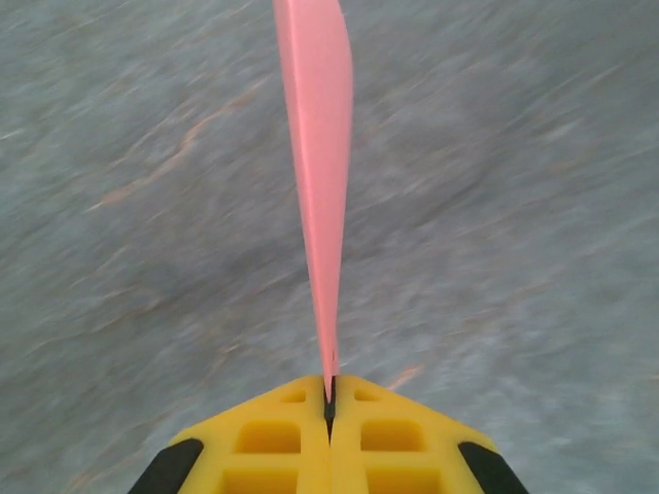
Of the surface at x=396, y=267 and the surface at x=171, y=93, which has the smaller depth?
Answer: surface at x=396, y=267
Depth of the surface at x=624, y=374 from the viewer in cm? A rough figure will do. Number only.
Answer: 26
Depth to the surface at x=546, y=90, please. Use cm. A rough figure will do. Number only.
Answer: 34
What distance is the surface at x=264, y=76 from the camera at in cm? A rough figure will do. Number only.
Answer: 36
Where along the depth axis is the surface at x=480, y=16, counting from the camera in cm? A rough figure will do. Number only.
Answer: 37
